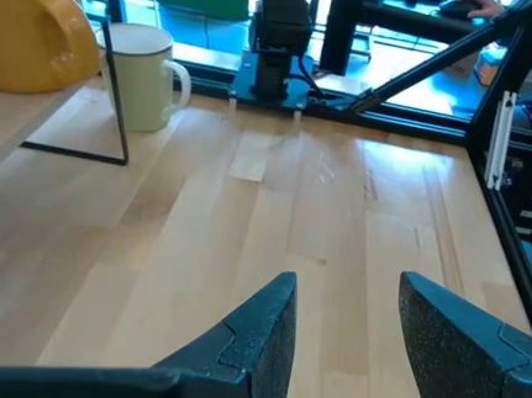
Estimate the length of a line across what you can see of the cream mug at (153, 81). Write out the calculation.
True size ≈ 13.5 cm
Opposite edges: (145, 25), (161, 127)
Apparent size = √((161 - 145)² + (127 - 25)²) = 103 px
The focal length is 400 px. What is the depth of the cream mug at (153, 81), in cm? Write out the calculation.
Depth = focal length × true size / apparent size = 400 × 13.5 / 103 = 52.4 cm
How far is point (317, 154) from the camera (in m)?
0.612
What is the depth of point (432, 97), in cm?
76.8
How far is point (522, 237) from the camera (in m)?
0.825
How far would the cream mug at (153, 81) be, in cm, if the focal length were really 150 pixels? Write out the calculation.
Depth = focal length × true size / apparent size = 150 × 13.5 / 103 = 19.7 cm
